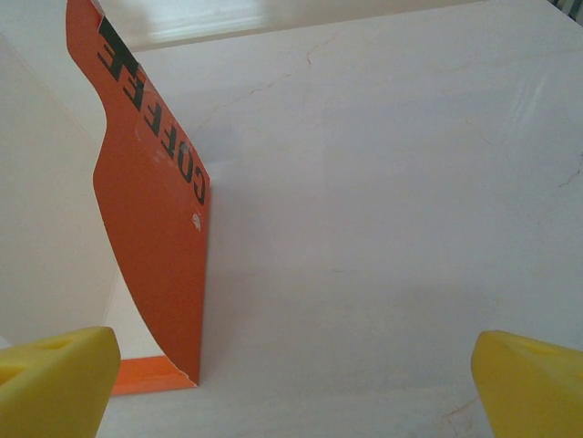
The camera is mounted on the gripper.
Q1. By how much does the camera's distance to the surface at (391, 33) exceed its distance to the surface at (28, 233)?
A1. 199mm.

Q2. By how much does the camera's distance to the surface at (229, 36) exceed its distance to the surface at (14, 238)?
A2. 265mm.

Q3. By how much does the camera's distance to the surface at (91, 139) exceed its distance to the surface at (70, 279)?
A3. 36mm.

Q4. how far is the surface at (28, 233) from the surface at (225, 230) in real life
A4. 97mm.

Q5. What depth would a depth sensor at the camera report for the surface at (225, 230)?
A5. 215mm.

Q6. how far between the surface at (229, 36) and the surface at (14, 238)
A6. 345mm.

